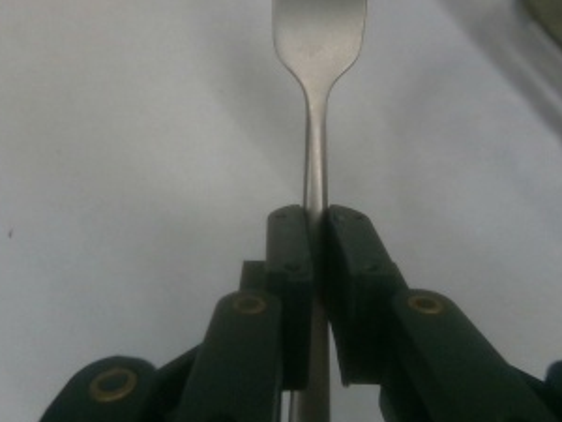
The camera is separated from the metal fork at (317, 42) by 8.5cm.
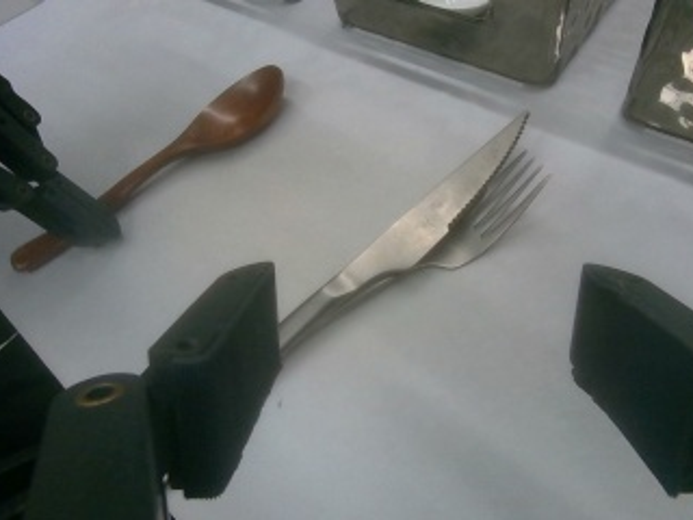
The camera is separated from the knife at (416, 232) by 20.7cm.
